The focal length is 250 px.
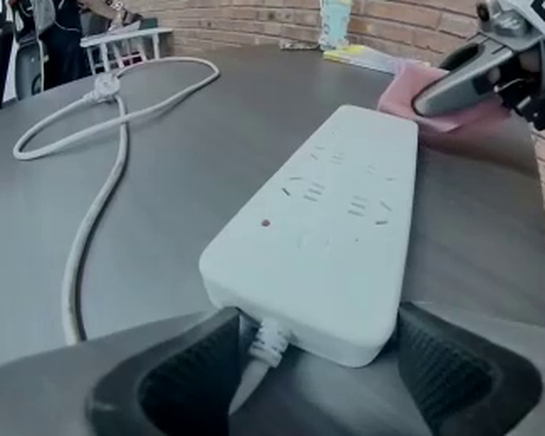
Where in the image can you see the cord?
[104,186]

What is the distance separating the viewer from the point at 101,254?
5.81 inches

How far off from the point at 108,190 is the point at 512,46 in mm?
347

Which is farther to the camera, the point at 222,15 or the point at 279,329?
the point at 222,15

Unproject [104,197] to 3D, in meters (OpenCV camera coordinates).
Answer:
(-0.126, -0.013, 0.179)

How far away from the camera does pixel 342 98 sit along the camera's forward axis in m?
0.341

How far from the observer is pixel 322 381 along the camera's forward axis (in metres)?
0.097

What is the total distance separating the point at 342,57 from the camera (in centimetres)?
55.6

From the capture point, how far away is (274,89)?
363 millimetres

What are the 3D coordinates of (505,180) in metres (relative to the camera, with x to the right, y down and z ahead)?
(0.234, -0.032, 0.189)

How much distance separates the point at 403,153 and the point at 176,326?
0.177 metres

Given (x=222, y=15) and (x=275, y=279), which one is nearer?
(x=275, y=279)

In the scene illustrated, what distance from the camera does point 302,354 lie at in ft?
0.348

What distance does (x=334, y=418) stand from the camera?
86mm

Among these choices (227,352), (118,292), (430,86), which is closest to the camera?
(227,352)

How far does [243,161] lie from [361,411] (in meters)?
0.190

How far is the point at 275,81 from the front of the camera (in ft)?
1.312

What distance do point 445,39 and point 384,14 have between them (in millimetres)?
206
